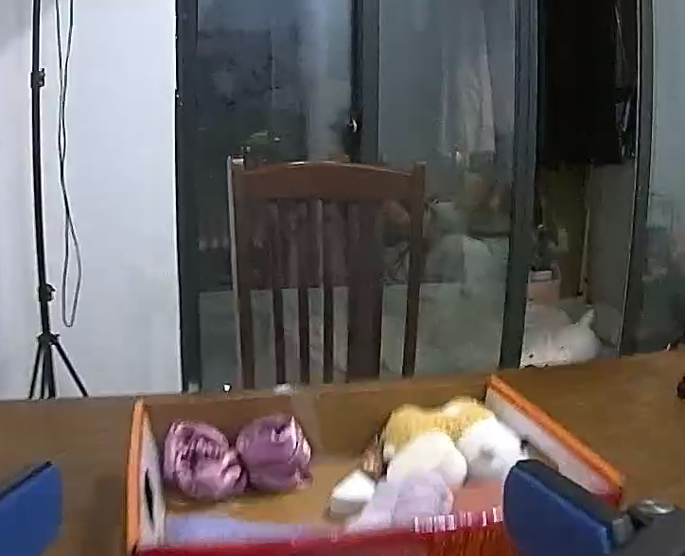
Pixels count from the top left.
Prompt: i need the depth for the spot at (114,422)
Measure in cm.
Response: 69

Prompt: i need the depth for the spot at (197,472)
Measure in cm.
Response: 53

Prompt: i need the depth for the spot at (478,78)
Measure in cm.
Response: 230

